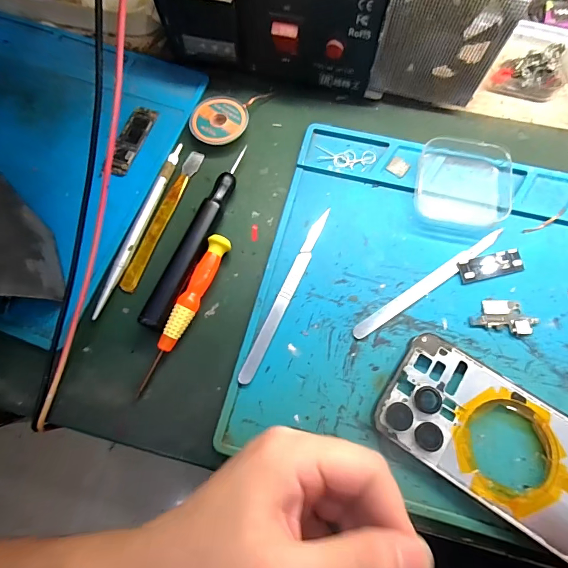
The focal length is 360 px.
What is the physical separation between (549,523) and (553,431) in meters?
0.048

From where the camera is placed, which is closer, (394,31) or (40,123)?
(394,31)

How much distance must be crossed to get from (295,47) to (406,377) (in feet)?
0.799

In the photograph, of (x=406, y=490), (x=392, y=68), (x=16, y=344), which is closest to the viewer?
(x=406, y=490)

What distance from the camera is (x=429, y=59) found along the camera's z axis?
25.9 cm

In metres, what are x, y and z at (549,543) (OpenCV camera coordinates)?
(0.141, 0.138, 0.191)

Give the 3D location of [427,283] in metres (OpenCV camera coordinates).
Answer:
(0.097, 0.000, 0.245)

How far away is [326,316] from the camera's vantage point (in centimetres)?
24.1

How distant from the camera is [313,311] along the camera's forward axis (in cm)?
24.2

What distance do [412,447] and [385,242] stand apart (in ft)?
0.438

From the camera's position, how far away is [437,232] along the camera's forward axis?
256 mm

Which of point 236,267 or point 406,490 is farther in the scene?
point 236,267

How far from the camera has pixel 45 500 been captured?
88.2 cm

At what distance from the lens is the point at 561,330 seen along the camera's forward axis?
0.770 ft

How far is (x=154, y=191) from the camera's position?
0.267 m

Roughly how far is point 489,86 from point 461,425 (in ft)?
0.899

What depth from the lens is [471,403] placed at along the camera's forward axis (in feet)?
0.709

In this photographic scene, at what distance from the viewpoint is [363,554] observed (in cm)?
13.4

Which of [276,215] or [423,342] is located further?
[276,215]

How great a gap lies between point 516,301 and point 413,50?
0.620ft

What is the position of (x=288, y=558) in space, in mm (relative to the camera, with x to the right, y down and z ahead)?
(2, 99, 130)

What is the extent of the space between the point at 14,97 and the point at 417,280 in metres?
0.349

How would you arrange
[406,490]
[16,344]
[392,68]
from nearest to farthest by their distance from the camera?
[406,490]
[16,344]
[392,68]
